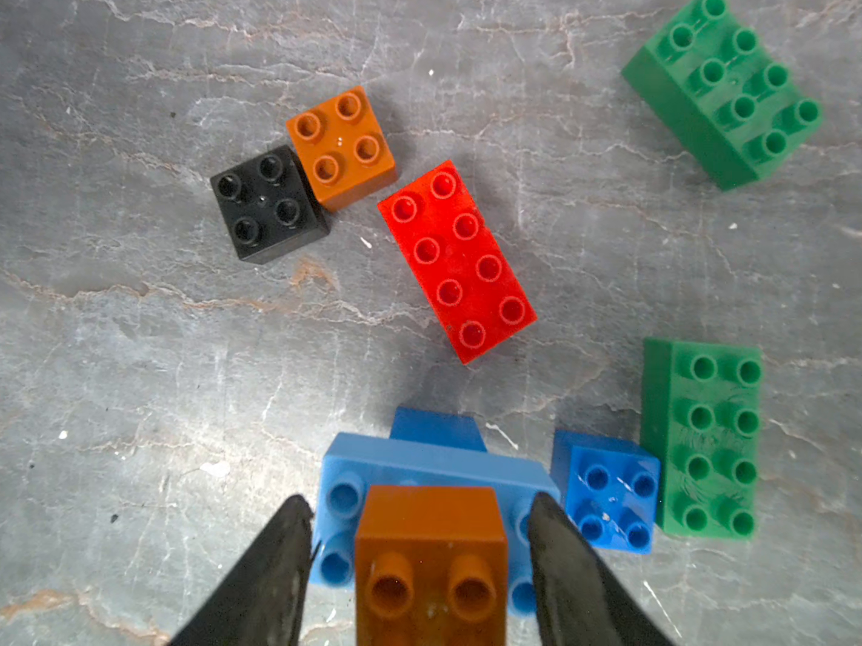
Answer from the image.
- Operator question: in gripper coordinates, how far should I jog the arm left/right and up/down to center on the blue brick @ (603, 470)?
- 63 mm to the right, then 30 mm down
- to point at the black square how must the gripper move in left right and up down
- 56 mm to the left, then 42 mm up
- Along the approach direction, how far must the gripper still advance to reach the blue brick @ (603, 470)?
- 37 mm
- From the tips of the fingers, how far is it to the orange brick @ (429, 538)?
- 18 mm
